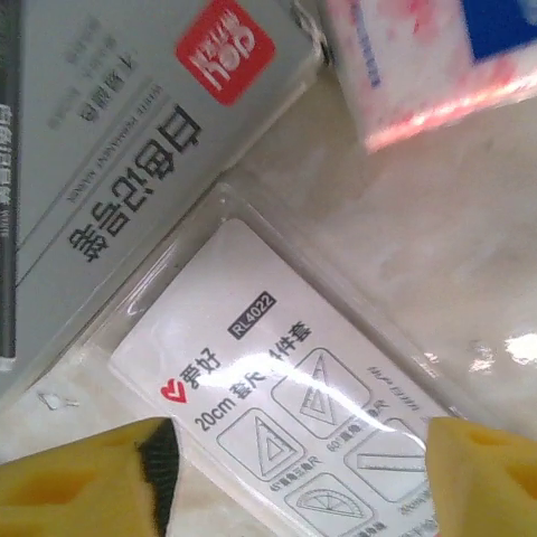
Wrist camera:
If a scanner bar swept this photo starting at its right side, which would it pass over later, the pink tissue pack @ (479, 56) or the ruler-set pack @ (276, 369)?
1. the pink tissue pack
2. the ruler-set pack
2. the ruler-set pack
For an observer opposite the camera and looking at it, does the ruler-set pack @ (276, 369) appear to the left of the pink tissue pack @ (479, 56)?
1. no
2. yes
1. no
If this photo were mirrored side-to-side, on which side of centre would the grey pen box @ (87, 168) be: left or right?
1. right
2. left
1. right
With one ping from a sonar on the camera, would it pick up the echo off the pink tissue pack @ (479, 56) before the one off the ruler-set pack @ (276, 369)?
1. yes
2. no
1. yes
